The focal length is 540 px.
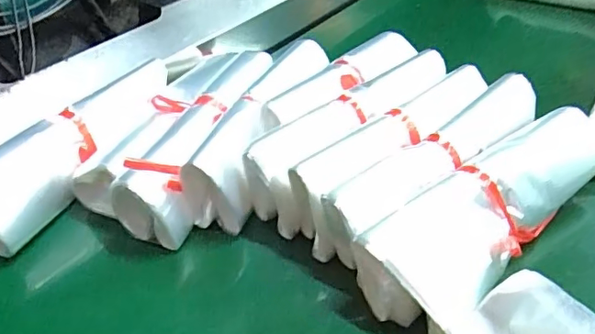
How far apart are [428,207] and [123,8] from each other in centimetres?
39.5

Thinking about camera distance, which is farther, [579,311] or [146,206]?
[146,206]

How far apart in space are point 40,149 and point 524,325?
1.169 ft

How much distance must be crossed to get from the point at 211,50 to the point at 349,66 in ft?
0.57

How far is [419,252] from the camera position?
12.67 inches

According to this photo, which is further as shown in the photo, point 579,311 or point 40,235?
point 40,235

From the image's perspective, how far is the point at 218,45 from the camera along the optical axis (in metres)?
0.58

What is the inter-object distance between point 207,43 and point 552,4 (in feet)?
1.40

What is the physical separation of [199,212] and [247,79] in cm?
13.6

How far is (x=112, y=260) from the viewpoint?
1.327 feet

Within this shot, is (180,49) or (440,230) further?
(180,49)

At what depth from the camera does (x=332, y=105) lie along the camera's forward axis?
425 millimetres

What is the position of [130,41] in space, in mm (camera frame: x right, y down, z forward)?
(-157, -118, 512)

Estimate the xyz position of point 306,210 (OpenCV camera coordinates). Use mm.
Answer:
(6, 31, 388)

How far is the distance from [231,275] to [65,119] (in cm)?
18.8

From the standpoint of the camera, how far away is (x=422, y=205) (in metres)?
0.34

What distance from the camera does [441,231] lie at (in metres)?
0.33

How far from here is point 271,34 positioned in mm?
631

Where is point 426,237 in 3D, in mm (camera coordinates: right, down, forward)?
(77, 42, 327)

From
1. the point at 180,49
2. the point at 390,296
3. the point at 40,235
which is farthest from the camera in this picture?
the point at 180,49

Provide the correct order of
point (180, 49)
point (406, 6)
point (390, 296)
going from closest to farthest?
point (390, 296)
point (180, 49)
point (406, 6)

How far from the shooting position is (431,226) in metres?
0.33

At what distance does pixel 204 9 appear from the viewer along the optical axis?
556 mm
